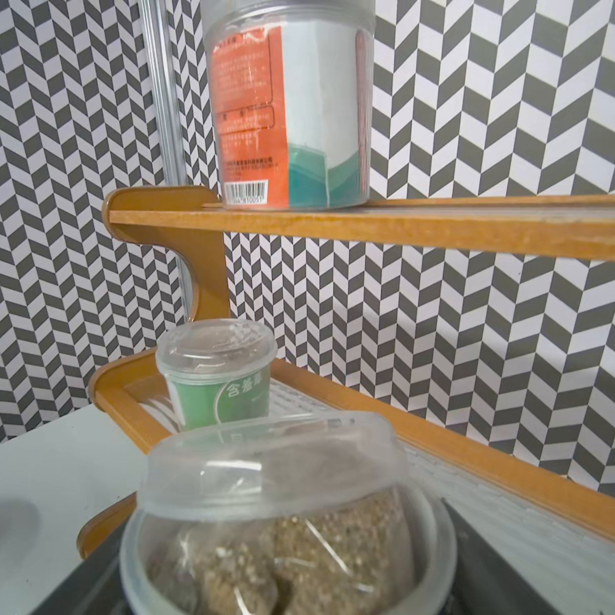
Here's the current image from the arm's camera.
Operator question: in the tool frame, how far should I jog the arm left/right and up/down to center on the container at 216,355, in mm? left 30 mm, down 27 mm
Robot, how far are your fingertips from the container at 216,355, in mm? about 127 mm
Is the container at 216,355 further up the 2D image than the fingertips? yes
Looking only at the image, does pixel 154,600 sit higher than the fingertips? no
